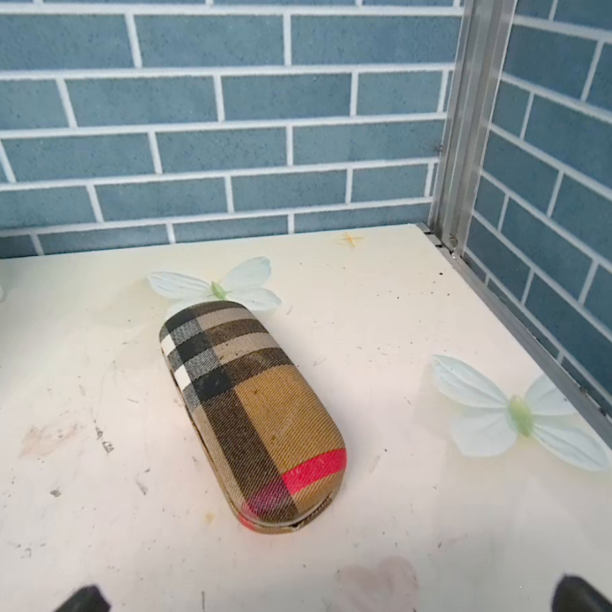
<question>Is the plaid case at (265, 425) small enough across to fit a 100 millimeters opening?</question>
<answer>yes</answer>
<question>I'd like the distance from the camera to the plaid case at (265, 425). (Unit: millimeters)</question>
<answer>226 millimeters</answer>
